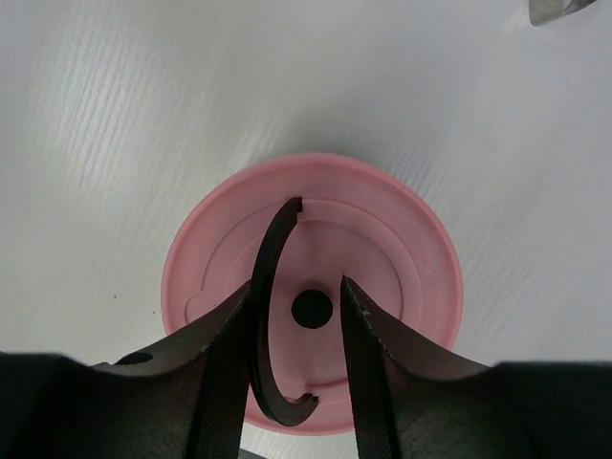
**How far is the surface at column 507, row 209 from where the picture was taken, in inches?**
8.4 in

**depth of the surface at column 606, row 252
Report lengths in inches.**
8.7 in

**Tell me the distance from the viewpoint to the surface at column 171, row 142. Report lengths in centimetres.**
20.5 cm

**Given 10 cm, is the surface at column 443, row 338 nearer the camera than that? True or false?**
false

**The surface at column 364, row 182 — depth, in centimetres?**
14.2 cm

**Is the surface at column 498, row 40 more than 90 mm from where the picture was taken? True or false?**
true

